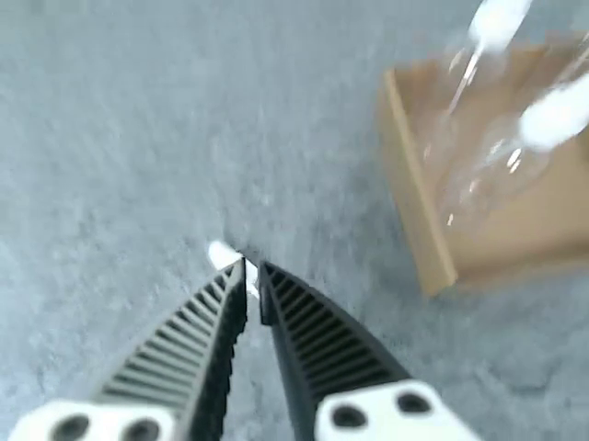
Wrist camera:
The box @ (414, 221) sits 27.9 centimeters from the camera.
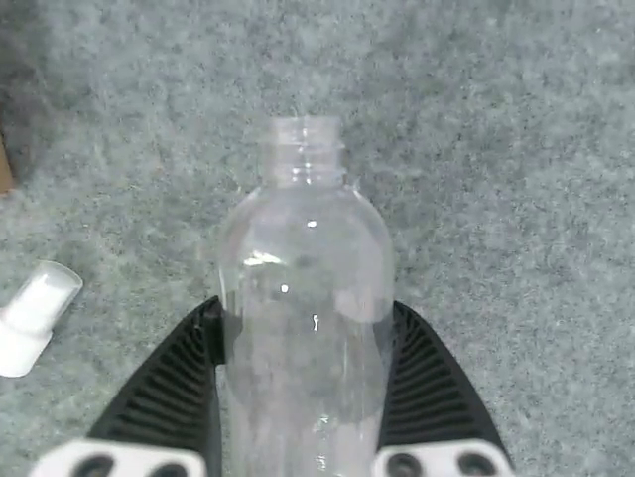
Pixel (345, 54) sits 18.5 centimeters from the camera.
